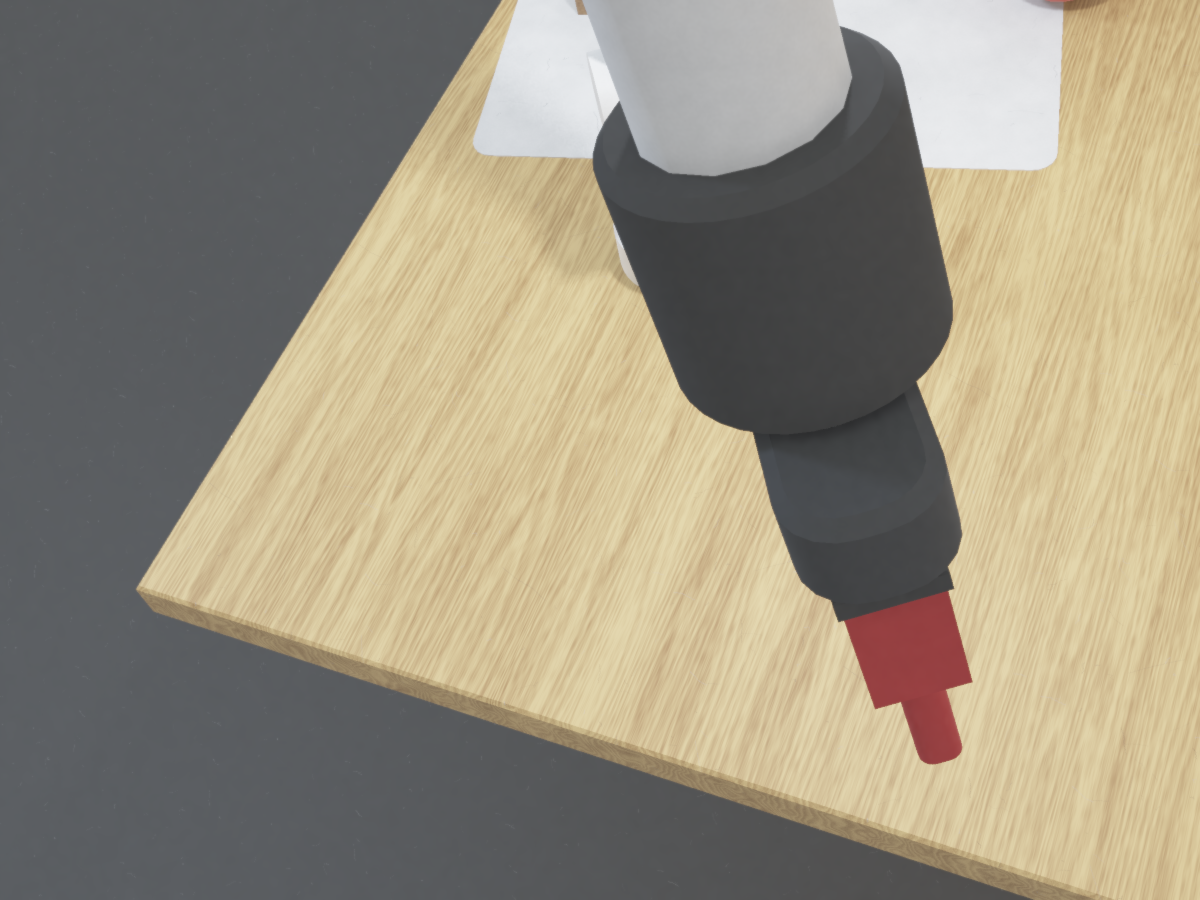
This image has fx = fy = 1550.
<question>distance camera pixel (103, 100)
A: 1.1 m
B: 2.3 m</question>
<answer>B</answer>
<question>Between pixel (106, 476) and pixel (855, 899), how far is it?
A: 1.0 m
B: 1.7 m</question>
<answer>A</answer>
<question>For this image, is pixel (103, 189) less than 1 m away from the camera?
A: No
B: Yes</question>
<answer>A</answer>
<question>How far does pixel (491, 3) lie from the point of view of this shot?
A: 1.1 m
B: 2.3 m
C: 0.5 m</question>
<answer>B</answer>
<question>Estimate the distance from the camera to pixel (595, 90).
A: 0.8 m
B: 1.2 m
C: 0.6 m
D: 0.4 m</question>
<answer>A</answer>
<question>Is it the case that pixel (855, 899) lies farther from the camera than pixel (1197, 776)?
A: No
B: Yes</question>
<answer>B</answer>
<question>From pixel (103, 189), how far is pixel (595, 90)?
A: 0.3 m
B: 1.5 m
C: 0.7 m
D: 0.2 m</question>
<answer>B</answer>
<question>How far away does pixel (106, 476) sit from the point where this was shot?
A: 3.5 m
B: 1.9 m</question>
<answer>B</answer>
